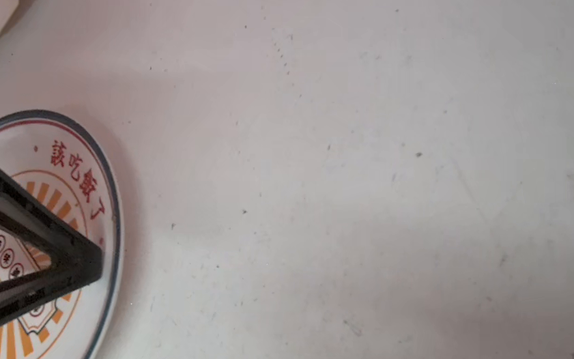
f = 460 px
Which one's further back, the spot at pixel (33, 287) or the spot at pixel (219, 155)? Answer in JSON.
Answer: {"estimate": "spot at pixel (219, 155)"}
What's the distance from my viewpoint to the spot at pixel (203, 305), in mm? Answer in JSON.
Answer: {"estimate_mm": 195}
How far does the spot at pixel (527, 61) lie from the point of view of this shot, in mm? Answer in JSON.
Answer: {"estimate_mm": 204}
I'd like the distance from the camera to the spot at pixel (572, 228). Give it in mm. Answer in JSON.
Answer: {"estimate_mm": 176}
